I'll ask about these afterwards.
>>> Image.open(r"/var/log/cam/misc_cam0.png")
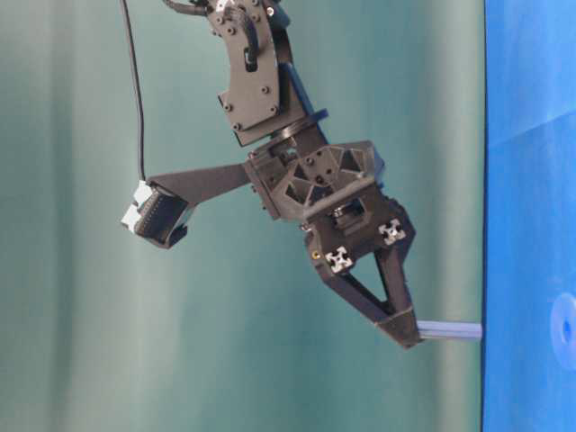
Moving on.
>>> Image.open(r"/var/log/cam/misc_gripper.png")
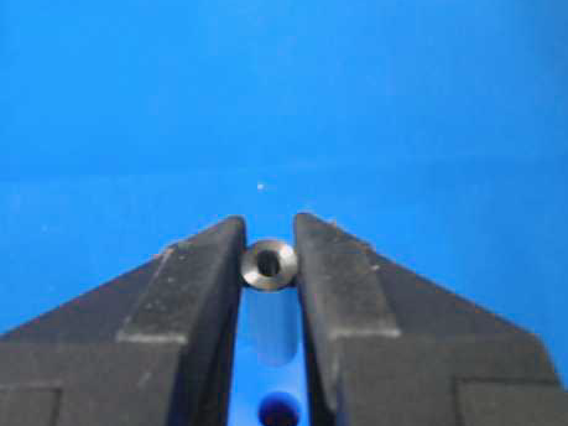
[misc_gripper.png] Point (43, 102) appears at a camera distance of 0.36 m.
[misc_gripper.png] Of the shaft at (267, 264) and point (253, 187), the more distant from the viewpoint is point (253, 187).
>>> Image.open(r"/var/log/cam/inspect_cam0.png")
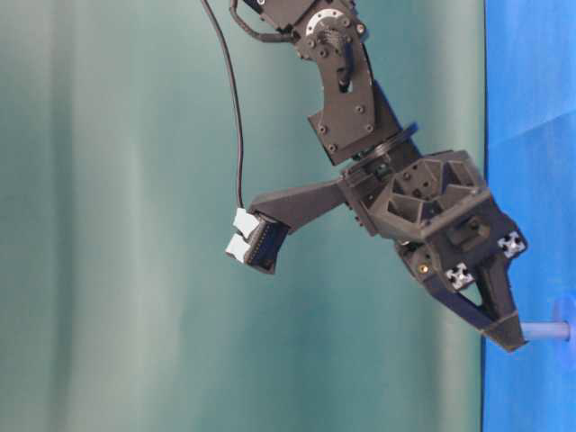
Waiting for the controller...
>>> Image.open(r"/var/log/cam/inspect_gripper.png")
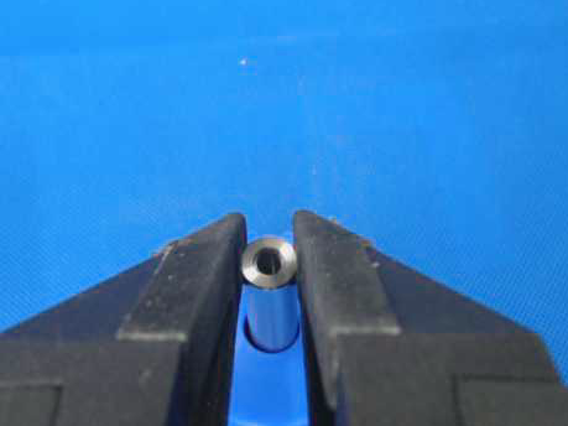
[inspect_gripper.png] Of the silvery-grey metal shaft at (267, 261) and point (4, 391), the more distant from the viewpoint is the silvery-grey metal shaft at (267, 261).
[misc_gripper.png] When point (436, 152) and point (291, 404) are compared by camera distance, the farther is point (436, 152).
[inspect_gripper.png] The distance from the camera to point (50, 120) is 0.27 m.
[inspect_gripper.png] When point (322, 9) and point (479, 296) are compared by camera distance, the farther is point (322, 9).
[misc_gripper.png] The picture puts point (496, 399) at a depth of 0.08 m.
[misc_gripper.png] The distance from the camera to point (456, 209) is 0.34 m.
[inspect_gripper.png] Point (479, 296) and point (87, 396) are 0.18 m apart.
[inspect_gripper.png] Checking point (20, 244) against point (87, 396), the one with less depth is point (87, 396).
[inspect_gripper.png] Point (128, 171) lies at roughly 0.26 m from the camera.
